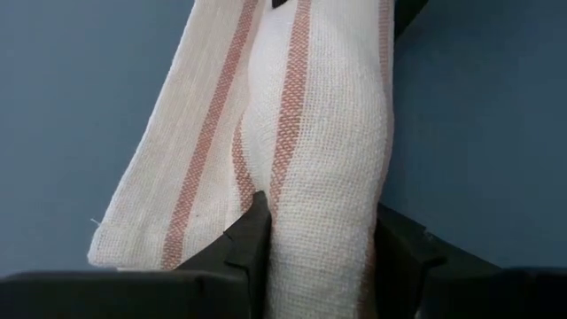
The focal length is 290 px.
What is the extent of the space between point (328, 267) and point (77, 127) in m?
0.137

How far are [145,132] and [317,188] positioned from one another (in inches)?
3.19

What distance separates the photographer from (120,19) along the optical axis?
0.158 metres

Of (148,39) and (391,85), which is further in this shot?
(148,39)

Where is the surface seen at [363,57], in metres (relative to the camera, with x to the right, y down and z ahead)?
(0.026, -0.035, 0.095)

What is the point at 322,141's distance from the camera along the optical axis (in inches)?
3.36

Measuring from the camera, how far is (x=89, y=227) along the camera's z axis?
0.121m

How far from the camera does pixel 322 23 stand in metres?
0.097

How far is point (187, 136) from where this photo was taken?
12.0 cm

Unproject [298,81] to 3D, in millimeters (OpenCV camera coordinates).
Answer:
(4, -26, 92)

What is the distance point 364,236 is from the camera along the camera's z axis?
7.9cm

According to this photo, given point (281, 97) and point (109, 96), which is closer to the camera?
point (281, 97)

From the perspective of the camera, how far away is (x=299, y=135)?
0.287ft

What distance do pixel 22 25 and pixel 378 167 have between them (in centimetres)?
23.7

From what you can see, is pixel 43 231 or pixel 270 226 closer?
pixel 270 226

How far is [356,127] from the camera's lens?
0.086 metres

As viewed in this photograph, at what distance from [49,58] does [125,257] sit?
135mm

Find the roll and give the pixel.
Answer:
[323, 204]
